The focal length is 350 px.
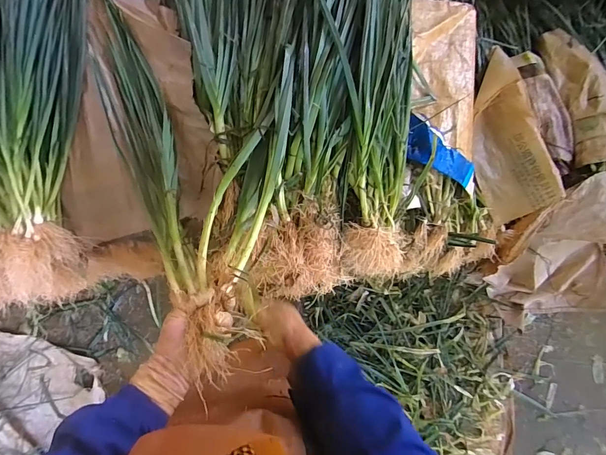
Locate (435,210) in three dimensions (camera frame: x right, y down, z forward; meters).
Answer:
(0.316, -0.040, 0.825)

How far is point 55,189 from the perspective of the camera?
2.548ft

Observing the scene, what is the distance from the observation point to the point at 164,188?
0.615m

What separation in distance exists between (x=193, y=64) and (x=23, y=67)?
32.5 cm

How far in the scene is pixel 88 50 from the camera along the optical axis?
28.55 inches

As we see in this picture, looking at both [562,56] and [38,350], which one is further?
[38,350]

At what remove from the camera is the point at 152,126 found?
2.320 ft

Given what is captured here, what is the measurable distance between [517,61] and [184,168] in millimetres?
1010

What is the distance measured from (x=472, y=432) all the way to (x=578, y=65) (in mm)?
1346

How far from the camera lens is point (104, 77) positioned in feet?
2.401

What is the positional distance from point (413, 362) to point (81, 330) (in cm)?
121.4

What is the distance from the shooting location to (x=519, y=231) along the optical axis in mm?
1004

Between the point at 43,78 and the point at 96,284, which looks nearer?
the point at 43,78

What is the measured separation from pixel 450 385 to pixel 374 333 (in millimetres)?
379

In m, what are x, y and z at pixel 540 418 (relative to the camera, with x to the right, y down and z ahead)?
(0.996, 0.799, 1.429)

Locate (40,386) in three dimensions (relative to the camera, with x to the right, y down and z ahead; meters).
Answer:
(-0.947, 0.576, 1.324)

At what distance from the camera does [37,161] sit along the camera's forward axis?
2.376 feet

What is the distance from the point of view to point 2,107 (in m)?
0.697

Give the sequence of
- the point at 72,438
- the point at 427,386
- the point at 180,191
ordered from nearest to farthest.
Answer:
1. the point at 72,438
2. the point at 180,191
3. the point at 427,386

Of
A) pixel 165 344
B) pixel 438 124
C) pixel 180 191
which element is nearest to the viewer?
pixel 165 344

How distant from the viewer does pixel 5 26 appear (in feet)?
2.326

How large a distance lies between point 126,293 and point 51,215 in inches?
25.11

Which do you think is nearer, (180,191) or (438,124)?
(180,191)
